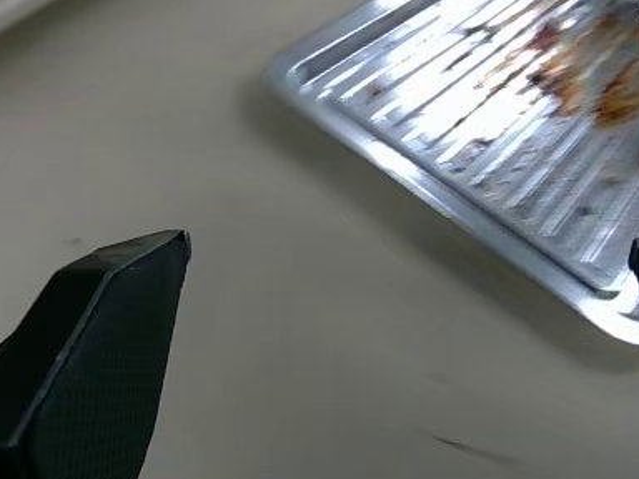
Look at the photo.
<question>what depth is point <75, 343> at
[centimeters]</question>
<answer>About 6.7 cm</answer>
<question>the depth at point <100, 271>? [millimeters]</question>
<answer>About 73 mm</answer>
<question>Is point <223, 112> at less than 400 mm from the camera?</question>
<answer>Yep</answer>
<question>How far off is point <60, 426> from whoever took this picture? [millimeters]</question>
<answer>About 65 mm</answer>
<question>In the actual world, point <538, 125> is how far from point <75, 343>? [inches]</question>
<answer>About 7.4 in</answer>
